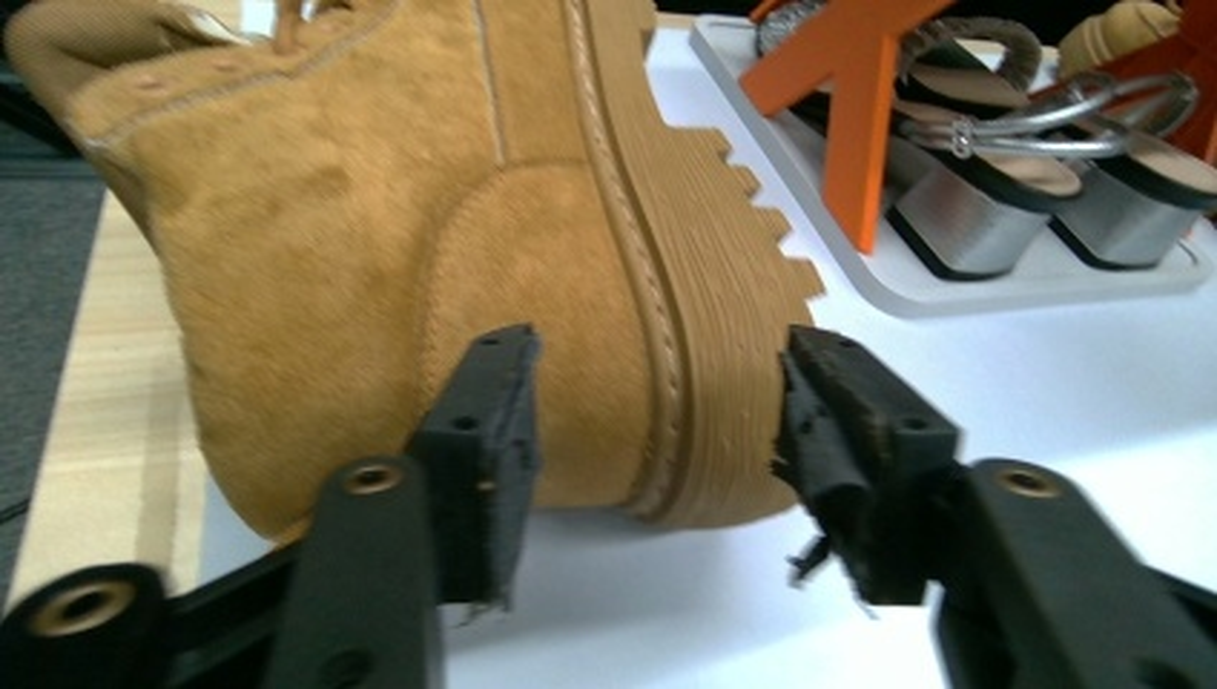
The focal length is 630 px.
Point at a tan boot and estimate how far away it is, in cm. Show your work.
Location: (423, 182)
Endpoints: (166, 272), (782, 256)
Size in the image = sqrt((782 - 166)^2 + (272 - 256)^2) = 616 px
Real size: about 12.8 cm
Depth = focal length * real size / size in the image = 630 * 12.8 / 616 = 13.1 cm
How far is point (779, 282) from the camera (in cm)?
14.7
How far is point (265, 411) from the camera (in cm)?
11.4
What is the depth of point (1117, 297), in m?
0.327
